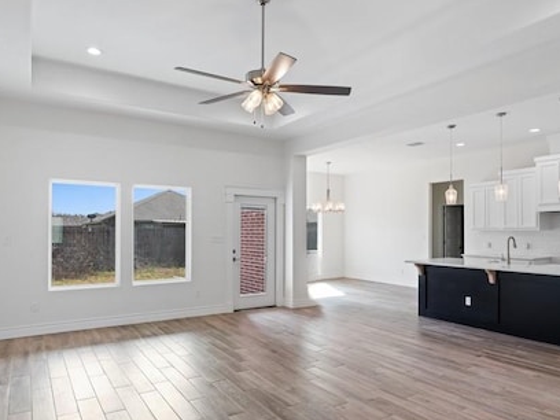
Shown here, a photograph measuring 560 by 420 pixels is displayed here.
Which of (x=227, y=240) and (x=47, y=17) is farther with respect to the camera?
(x=227, y=240)

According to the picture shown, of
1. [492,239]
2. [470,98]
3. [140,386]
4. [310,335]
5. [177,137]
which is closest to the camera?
[140,386]

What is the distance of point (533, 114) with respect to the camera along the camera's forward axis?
5.88 metres

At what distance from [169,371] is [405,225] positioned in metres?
7.48

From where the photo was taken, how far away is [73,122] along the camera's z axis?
5.83 metres

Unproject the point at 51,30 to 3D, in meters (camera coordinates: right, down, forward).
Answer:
(-2.24, -1.76, 4.19)

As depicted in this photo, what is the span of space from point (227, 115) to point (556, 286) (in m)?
5.03

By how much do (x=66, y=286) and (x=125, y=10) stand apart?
3.81m

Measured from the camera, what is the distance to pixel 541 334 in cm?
501

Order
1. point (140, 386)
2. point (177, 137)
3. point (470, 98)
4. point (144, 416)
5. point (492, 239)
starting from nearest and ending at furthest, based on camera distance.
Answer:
point (144, 416)
point (140, 386)
point (470, 98)
point (177, 137)
point (492, 239)

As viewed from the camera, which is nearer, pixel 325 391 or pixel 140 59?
pixel 325 391

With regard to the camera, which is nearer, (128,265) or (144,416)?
(144,416)

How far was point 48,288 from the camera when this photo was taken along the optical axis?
18.3ft

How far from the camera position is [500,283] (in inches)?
216

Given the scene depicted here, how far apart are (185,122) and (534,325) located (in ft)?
18.5

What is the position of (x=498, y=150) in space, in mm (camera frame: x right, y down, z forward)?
(4406, -1194, 8178)

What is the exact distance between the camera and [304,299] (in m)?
7.43

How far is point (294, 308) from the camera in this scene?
7270mm

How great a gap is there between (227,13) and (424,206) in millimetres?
7277

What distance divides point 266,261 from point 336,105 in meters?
3.17

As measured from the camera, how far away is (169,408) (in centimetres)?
326

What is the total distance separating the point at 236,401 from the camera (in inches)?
133

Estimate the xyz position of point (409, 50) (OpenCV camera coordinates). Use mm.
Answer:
(1340, -1642, 4249)
